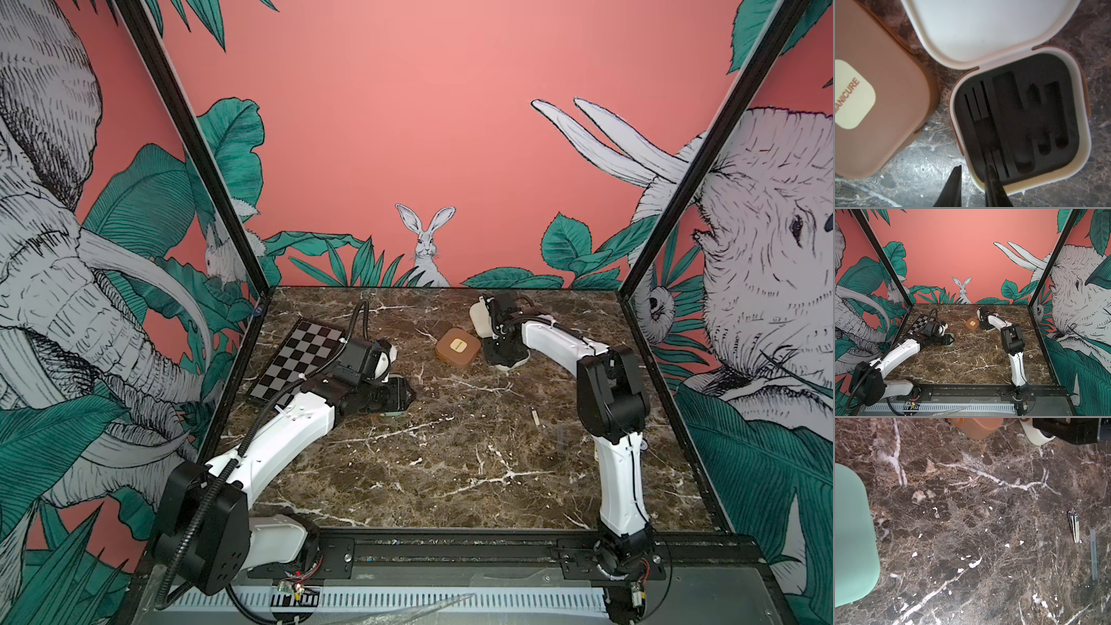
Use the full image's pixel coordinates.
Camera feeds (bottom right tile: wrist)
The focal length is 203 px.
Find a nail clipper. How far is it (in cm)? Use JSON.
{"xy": [1073, 526], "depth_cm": 35.7}
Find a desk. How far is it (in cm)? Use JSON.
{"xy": [983, 583], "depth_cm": 25.8}
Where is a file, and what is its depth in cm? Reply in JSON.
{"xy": [1093, 554], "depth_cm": 38.6}
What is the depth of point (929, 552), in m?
0.22
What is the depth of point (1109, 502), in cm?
42.6
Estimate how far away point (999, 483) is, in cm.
28.0
